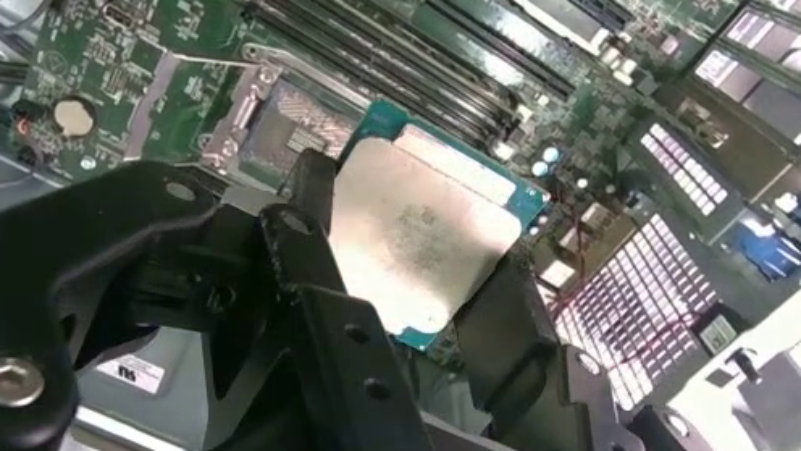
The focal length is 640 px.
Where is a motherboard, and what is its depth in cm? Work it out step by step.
Location: (236, 16)
Endpoints: (41, 37), (714, 37)
Size in the image = 714 - 41 = 673 px
Physical size ≈ 33.6 cm
Depth = focal length × physical size / size in the image = 640 × 33.6 / 673 = 32.0 cm
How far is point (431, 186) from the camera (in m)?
0.14
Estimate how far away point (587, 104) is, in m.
0.33
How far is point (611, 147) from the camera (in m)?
0.34
